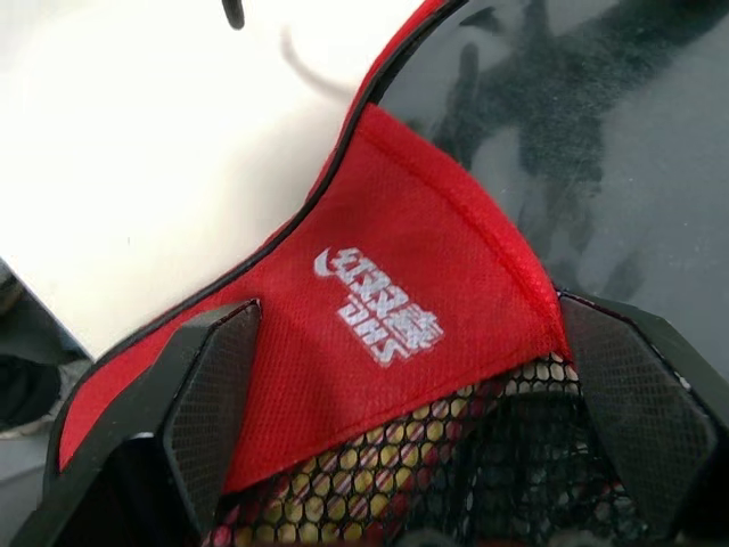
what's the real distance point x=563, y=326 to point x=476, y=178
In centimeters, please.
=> About 5 centimetres
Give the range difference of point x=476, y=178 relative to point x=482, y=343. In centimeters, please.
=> About 3 centimetres
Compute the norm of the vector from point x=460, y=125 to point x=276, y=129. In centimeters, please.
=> About 6 centimetres
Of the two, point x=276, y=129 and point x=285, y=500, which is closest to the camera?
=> Point x=285, y=500
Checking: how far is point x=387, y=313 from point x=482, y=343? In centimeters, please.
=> About 2 centimetres
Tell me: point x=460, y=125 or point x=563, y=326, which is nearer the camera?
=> Point x=563, y=326
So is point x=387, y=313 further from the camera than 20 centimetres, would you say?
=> No
